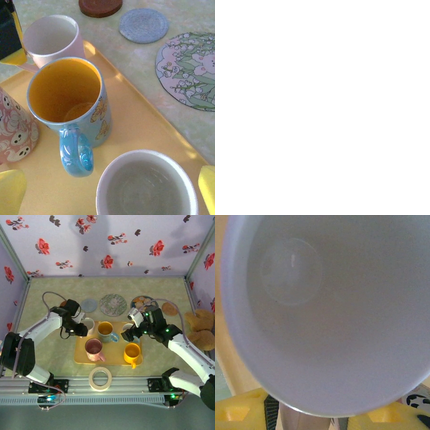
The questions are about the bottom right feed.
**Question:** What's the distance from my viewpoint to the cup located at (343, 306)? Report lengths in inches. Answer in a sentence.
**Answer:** From where the picture was taken, the cup located at (343, 306) is about 4.3 in away.

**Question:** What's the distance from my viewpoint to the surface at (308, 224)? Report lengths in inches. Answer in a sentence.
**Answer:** From where the picture was taken, the surface at (308, 224) is about 3.9 in away.

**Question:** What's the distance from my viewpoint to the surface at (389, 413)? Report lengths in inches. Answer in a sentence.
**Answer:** From where the picture was taken, the surface at (389, 413) is about 2.9 in away.

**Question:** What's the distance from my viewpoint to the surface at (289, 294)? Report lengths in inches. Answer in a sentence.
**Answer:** From where the picture was taken, the surface at (289, 294) is about 5.3 in away.

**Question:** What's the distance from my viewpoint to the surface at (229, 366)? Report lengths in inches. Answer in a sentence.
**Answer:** From where the picture was taken, the surface at (229, 366) is about 5.5 in away.

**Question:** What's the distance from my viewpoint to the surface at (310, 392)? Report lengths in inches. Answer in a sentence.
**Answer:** From where the picture was taken, the surface at (310, 392) is about 2.5 in away.

